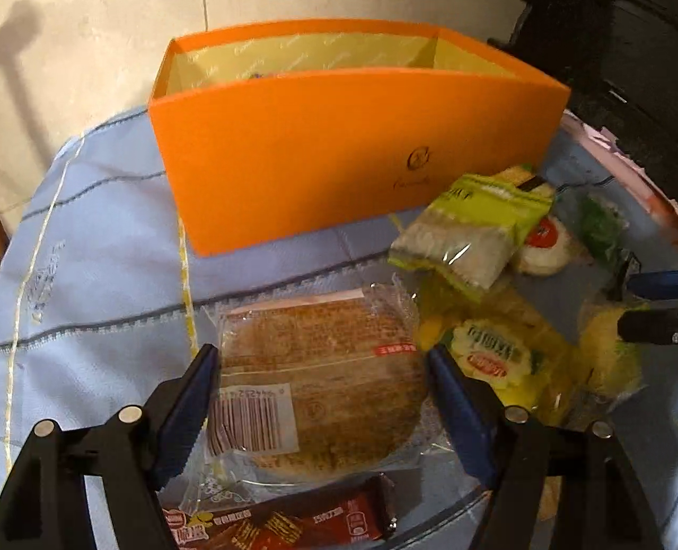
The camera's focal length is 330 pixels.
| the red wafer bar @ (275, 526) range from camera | 10.8 centimetres. |
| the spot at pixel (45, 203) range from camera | 24.4 centimetres. |
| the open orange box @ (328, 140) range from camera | 17.5 centimetres. |
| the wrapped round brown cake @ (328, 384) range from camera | 9.9 centimetres. |
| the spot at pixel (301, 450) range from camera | 8.4 centimetres. |
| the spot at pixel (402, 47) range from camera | 33.7 centimetres. |
